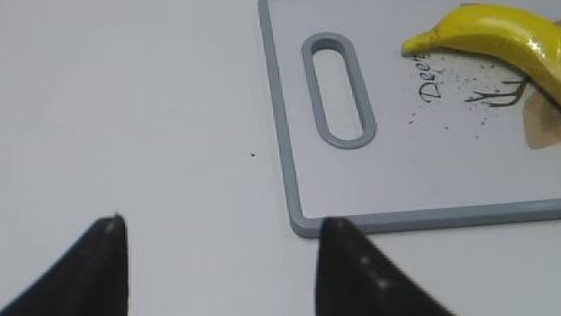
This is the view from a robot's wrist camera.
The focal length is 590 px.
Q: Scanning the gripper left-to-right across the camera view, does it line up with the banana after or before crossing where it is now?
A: After.
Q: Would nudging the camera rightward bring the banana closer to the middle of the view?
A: Yes.
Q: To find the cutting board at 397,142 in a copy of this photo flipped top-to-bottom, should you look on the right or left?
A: Right.
